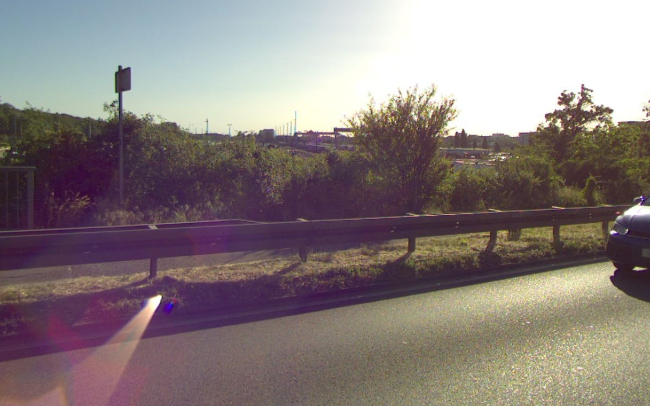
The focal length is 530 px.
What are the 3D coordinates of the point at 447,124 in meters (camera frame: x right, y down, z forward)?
(3.35, -2.07, 14.52)

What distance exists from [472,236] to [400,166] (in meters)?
4.17

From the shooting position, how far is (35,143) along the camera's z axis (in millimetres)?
8132

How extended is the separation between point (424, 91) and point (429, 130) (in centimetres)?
97

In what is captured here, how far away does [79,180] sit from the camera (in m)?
8.38

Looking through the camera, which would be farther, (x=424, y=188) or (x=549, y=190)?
(x=549, y=190)

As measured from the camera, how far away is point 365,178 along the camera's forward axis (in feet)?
42.3

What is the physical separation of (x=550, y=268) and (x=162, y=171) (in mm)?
6807

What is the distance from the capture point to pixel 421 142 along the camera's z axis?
519 inches

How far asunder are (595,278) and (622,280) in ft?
1.01

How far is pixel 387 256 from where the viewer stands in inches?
284

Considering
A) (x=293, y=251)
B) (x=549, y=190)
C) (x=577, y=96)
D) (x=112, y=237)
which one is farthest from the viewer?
(x=577, y=96)

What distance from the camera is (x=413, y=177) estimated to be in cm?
1273

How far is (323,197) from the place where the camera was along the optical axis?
11.7 m

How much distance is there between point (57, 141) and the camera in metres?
8.53

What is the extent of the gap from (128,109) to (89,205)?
6.74ft

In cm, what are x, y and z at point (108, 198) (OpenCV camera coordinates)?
(-354, -6, 840)

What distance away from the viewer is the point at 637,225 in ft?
27.4

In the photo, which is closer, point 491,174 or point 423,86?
point 423,86

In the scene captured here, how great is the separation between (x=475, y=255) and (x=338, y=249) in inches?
80.5

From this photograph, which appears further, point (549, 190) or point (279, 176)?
point (549, 190)

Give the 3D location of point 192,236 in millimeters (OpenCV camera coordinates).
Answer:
(-1445, 348, 5696)

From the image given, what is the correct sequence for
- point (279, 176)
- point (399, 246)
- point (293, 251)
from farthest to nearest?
1. point (279, 176)
2. point (399, 246)
3. point (293, 251)
